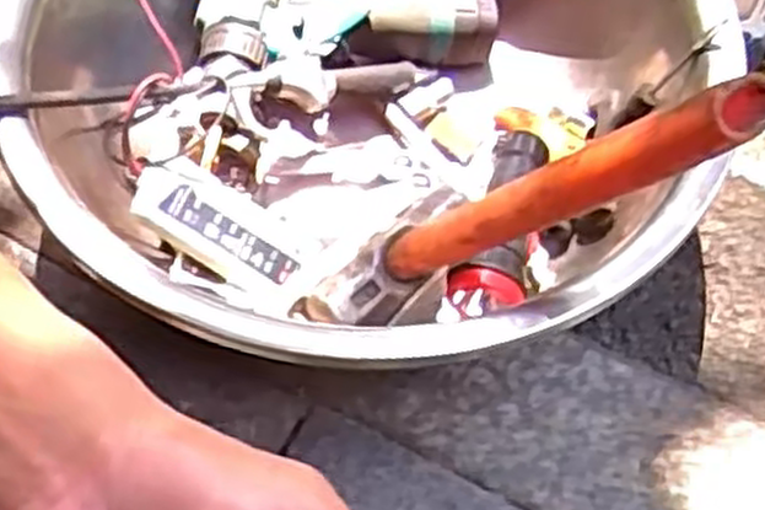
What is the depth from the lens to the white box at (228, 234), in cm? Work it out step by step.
Opposite edges: (140, 174), (295, 274)
True size across the view ≈ 11.0 cm
Apparent size = sqrt((295 - 140)^2 + (274 - 174)^2) = 184 px
Focal length ≈ 990 px
Distance from the camera = focal length * true size / apparent size = 990 * 11.0 / 184 = 59.2 cm
